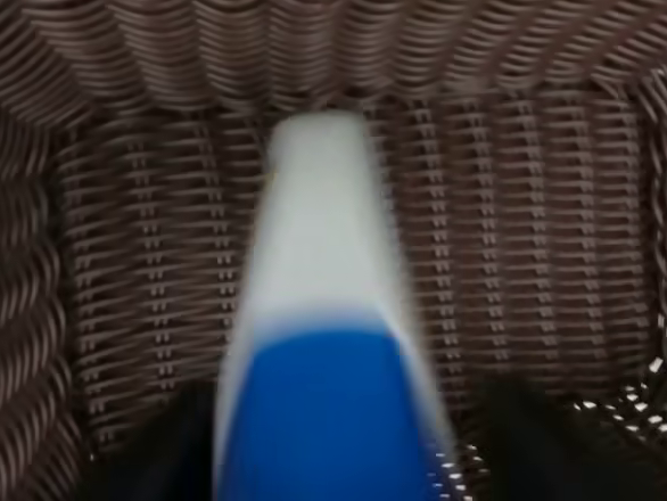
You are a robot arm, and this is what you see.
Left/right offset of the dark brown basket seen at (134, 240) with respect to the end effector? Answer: About 7.4 centimetres left, I think.
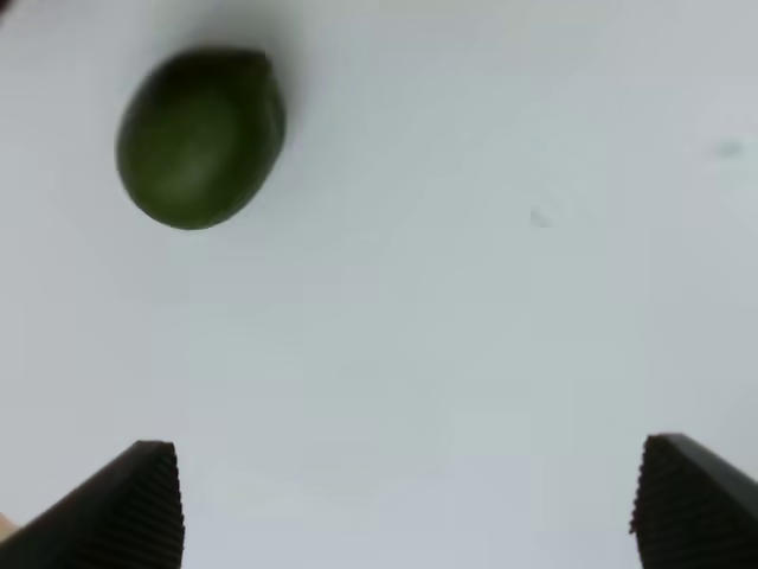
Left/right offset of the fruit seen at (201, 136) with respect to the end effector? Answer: About 6.3 centimetres left, I think.
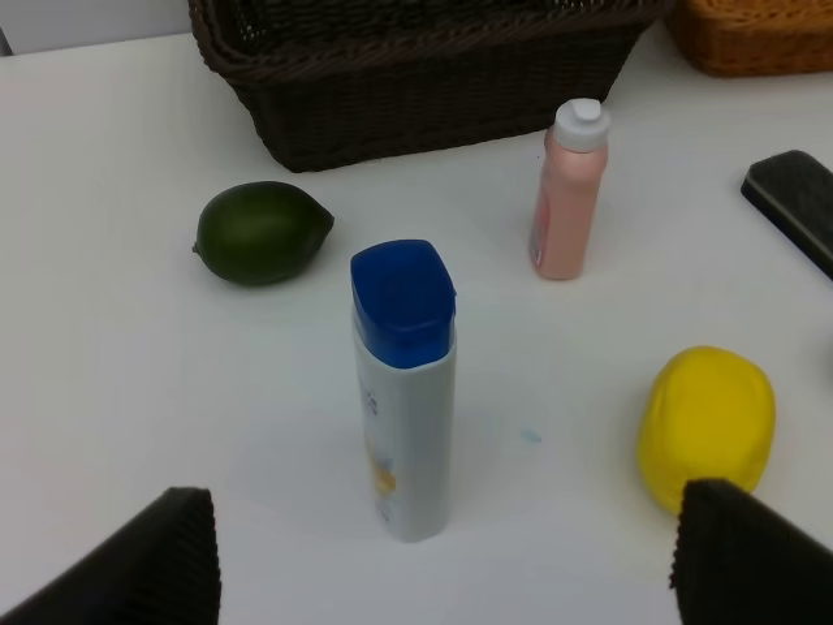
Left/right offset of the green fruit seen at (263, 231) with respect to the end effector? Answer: About 9.2 centimetres left, I think.
